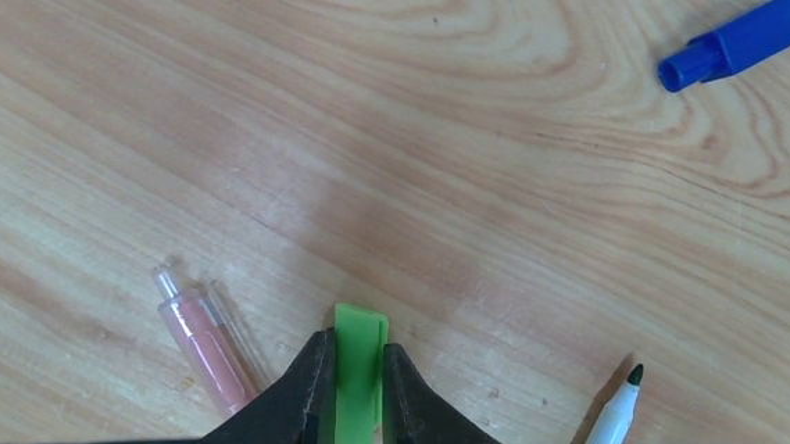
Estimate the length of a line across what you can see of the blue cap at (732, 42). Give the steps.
Actual size ~ 1.2 cm
Edges: (724, 24), (746, 70)
Size in pixels = sqrt((746 - 724)**2 + (70 - 24)**2) = 51 px
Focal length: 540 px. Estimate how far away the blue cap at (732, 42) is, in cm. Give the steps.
Distance from the camera = focal length * actual size / size in pixels = 540 * 1.2 / 51 = 12.7 cm
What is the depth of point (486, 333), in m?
0.153
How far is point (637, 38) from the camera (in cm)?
13.9
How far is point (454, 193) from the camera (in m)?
0.146
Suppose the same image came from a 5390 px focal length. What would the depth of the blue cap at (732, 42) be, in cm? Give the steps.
Distance from the camera = focal length * actual size / size in pixels = 5390 * 1.2 / 51 = 126.8 cm
